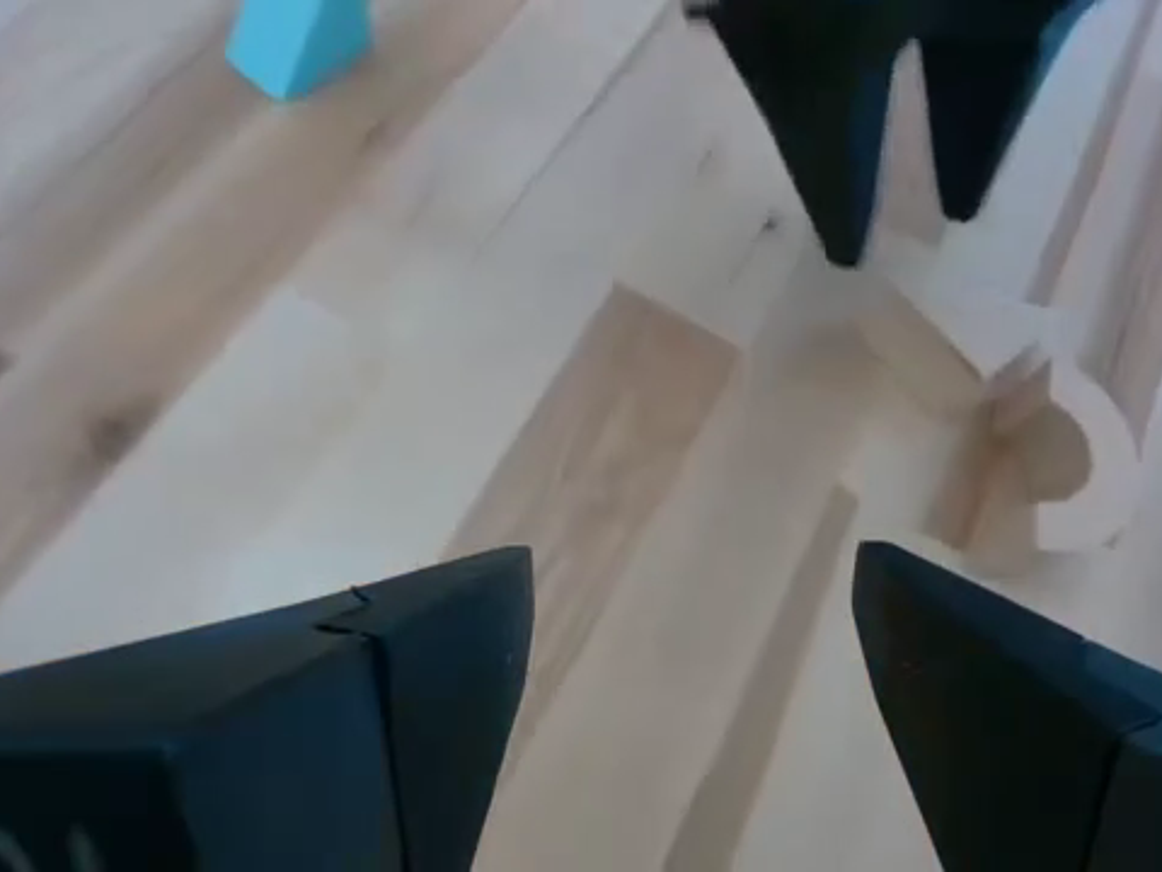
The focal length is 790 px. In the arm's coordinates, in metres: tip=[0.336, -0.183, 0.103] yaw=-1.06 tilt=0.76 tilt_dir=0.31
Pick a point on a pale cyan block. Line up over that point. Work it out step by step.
Pale cyan block: pixel (303, 37)
Spot straight below the gripper: (588, 669)
Gap right in the image ≈ -0.097 m
Gap up in the image ≈ 0.194 m
Image right, in the arm's axes = (cos(yaw), sin(yaw)) = (cos(-1.06), sin(-1.06)) = (0.489, -0.872)
Image up, in the arm's axes = (-sin(yaw), cos(yaw)) = (0.872, 0.489)
Move = gap right × image right + gap up × image up = -0.097 × (0.489, -0.872) + 0.194 × (0.872, 0.489) = (0.122, 0.179) m
Target = tip + move = (0.336, -0.183) + (0.122, 0.179) = (0.458, -0.004) m
Distance to move = √(0.122² + 0.179²) = 0.217 m
Already lined up (within 0.02 m)? 0.217 ≥ 0.02, so no
